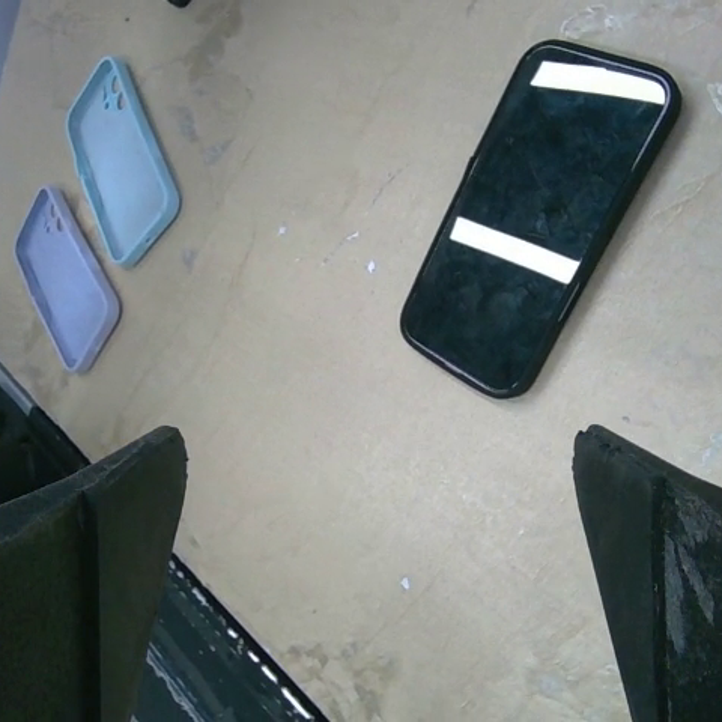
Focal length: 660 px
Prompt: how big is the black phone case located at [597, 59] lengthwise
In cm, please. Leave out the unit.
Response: 15

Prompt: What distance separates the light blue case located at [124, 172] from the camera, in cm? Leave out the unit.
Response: 47

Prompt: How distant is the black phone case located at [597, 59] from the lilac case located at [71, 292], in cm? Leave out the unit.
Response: 42

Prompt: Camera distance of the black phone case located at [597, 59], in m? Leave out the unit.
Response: 0.27

